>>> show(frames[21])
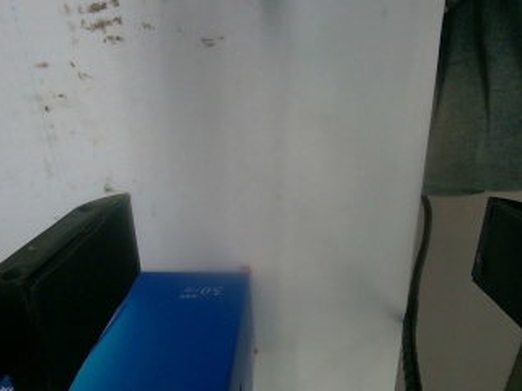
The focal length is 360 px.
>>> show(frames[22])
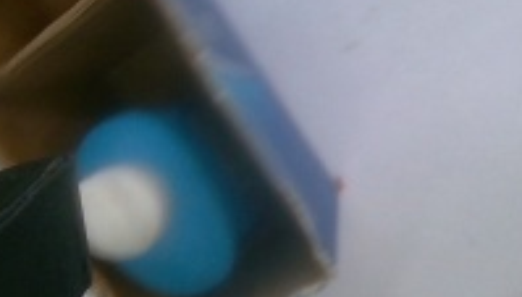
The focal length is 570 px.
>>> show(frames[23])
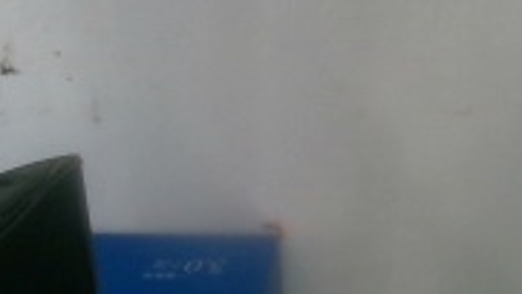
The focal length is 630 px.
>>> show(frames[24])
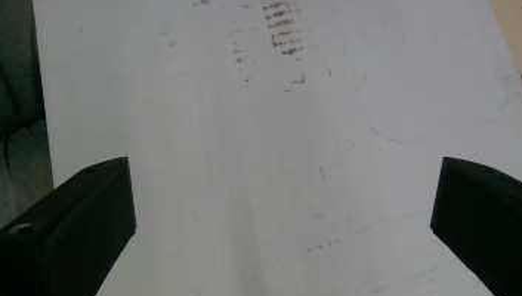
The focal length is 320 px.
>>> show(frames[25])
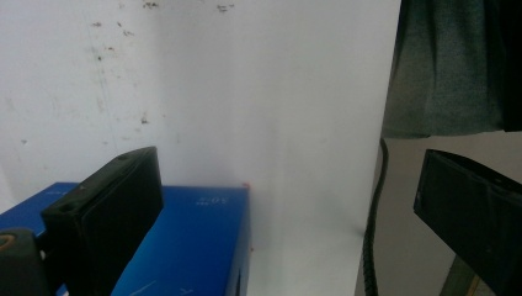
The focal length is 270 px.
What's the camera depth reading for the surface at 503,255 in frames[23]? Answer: 27.9 centimeters
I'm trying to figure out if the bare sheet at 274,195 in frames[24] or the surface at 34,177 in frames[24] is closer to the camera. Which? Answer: The bare sheet at 274,195 in frames[24]
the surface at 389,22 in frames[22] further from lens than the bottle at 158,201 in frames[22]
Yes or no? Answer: Yes
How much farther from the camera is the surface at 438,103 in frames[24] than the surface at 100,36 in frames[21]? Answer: 9.4 centimeters
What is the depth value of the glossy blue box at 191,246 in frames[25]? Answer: 22.6 centimeters
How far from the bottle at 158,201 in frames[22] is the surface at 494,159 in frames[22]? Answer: 25.8 centimeters
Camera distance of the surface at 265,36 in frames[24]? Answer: 33.3 centimeters
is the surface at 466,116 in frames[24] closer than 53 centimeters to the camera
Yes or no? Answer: Yes
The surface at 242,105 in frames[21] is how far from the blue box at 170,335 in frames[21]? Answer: 17.3 centimeters
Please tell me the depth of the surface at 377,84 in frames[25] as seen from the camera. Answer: 26.4 centimeters
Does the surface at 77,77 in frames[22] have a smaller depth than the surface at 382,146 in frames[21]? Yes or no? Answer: No
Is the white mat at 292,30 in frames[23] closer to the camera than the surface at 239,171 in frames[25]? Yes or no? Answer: Yes
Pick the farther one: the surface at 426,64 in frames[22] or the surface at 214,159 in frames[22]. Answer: The surface at 426,64 in frames[22]
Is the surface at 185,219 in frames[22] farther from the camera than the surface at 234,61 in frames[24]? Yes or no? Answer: No
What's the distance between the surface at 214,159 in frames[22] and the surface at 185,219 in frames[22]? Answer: 3.5 centimeters
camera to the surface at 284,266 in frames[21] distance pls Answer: 31.2 centimeters
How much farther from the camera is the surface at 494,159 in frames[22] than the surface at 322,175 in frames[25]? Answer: 7.4 centimeters
